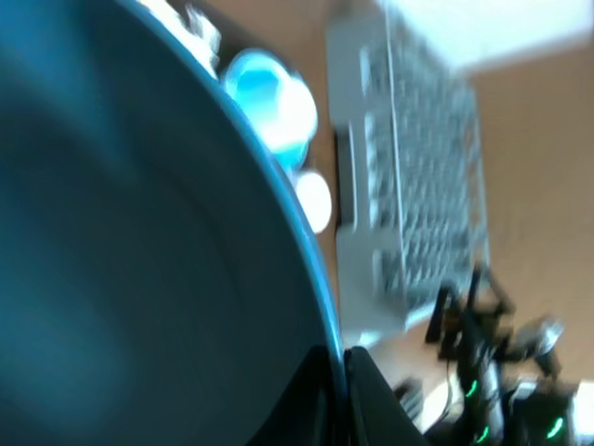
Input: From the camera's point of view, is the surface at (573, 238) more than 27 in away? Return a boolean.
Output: True
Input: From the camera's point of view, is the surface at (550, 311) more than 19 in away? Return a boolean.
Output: True
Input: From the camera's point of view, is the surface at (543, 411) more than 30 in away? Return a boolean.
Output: False
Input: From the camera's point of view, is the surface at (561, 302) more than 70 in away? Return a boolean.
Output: False
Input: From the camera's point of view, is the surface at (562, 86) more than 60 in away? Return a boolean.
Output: False
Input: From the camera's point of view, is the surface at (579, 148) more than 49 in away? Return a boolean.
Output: False
